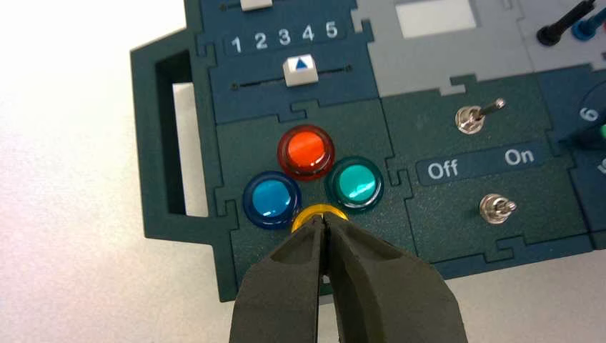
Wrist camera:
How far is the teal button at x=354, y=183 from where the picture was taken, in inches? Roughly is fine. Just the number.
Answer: 7
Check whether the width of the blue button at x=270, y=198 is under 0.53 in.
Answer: no
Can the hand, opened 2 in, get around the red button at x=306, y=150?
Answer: yes
